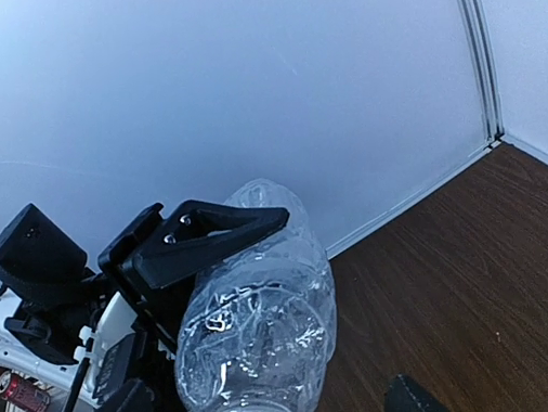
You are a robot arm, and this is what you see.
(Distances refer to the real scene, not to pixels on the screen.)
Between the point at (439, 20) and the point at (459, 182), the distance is 28.4 cm.
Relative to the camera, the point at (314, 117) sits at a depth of 54.6 cm.
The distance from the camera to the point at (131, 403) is 7.8 cm.
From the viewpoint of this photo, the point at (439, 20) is 52.2 cm away.
